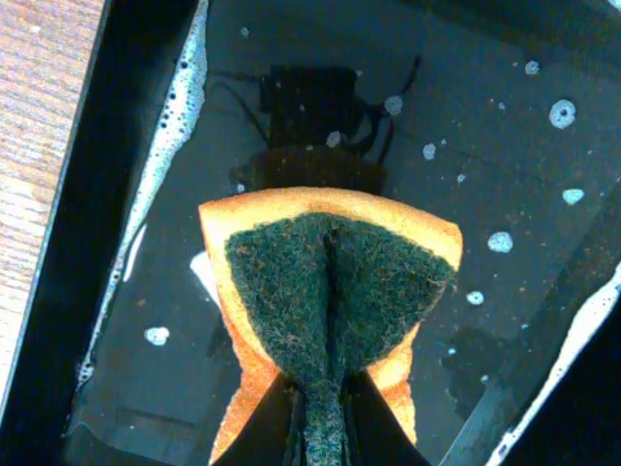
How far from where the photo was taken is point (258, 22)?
0.404ft

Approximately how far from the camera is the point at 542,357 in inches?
6.38

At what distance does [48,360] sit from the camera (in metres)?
0.138

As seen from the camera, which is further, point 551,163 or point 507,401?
point 507,401

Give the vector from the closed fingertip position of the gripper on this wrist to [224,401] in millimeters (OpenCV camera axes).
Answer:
(-35, 32, 70)

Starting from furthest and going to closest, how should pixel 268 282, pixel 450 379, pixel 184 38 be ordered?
pixel 450 379 → pixel 184 38 → pixel 268 282

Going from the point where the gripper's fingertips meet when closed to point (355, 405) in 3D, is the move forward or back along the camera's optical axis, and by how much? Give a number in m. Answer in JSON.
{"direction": "back", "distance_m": 0.024}

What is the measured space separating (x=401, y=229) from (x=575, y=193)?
0.283 feet

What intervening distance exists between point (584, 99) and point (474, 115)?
36mm

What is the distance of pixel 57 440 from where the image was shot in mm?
169

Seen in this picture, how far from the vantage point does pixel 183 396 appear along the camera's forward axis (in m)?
0.165

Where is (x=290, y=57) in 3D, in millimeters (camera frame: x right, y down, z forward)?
(-6, -53, 126)

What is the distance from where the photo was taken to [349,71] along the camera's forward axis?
0.128 metres

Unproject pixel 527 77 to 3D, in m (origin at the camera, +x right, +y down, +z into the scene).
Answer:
(0.068, -0.049, 0.129)

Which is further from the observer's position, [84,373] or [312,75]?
[84,373]

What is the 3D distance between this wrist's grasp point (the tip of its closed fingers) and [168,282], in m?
0.076

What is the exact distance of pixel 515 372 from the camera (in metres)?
0.164

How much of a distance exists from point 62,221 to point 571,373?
0.601 feet

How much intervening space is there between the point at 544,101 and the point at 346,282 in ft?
0.314

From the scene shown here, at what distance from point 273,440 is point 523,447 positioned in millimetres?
159

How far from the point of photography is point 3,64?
0.130 m

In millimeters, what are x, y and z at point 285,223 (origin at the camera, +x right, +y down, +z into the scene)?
(-5, -2, 92)

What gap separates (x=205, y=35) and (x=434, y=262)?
9.2 centimetres

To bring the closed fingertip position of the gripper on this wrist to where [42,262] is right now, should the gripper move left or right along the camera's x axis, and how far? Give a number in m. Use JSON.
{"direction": "left", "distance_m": 0.068}

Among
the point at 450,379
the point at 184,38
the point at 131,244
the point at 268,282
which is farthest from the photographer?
the point at 450,379

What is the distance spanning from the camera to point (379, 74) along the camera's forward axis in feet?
0.421

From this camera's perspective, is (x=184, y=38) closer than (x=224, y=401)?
Yes
